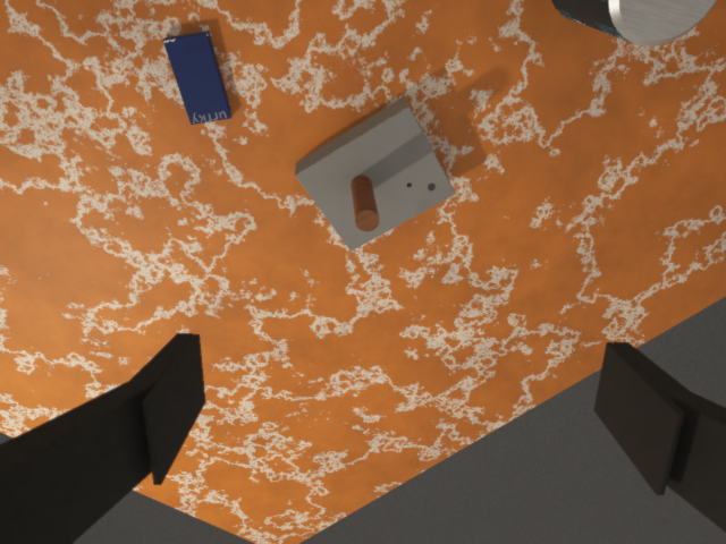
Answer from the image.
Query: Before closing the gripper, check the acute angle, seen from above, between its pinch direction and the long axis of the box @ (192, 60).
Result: 81°
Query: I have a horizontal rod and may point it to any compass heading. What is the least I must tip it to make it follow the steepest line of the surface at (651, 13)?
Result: 0°
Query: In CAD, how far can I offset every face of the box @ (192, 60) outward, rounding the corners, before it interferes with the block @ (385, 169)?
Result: 0.068 metres
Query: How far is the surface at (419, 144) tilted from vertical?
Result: 89°
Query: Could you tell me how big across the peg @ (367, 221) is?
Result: 0.019 metres
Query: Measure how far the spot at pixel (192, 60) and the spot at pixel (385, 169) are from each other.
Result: 0.180 metres
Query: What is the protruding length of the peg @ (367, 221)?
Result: 0.068 metres
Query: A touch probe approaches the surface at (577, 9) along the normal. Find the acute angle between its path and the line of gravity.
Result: 90°
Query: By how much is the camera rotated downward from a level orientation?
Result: 55°
